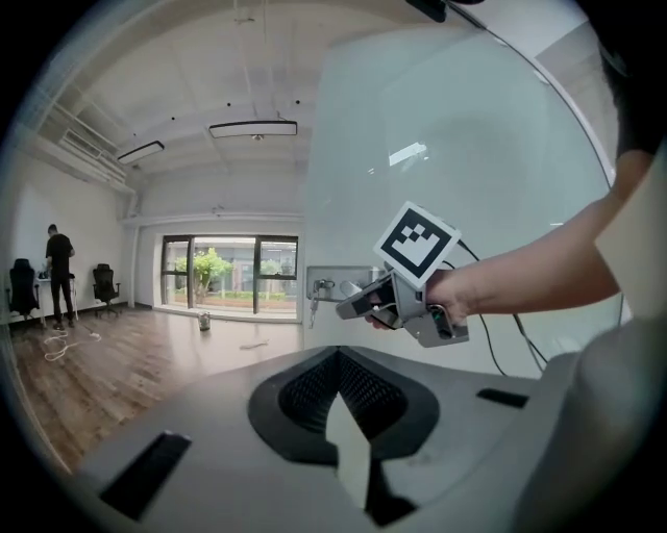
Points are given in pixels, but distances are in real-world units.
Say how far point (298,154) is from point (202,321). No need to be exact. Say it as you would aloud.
twelve feet
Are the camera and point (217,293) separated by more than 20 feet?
no
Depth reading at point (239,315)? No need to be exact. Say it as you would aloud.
ten feet
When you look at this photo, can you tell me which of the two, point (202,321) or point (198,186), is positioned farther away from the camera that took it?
point (198,186)
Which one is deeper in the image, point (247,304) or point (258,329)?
point (247,304)
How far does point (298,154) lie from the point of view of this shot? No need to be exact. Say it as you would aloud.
nine feet
